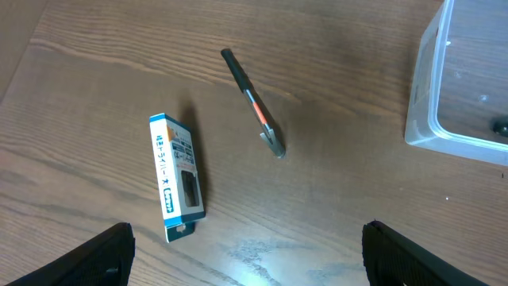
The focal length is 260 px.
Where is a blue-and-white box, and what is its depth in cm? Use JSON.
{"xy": [171, 141], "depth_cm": 30.8}
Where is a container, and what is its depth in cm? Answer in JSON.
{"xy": [457, 112], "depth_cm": 33.3}
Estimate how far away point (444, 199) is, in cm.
31.6
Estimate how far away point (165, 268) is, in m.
0.353
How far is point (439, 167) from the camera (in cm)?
32.3
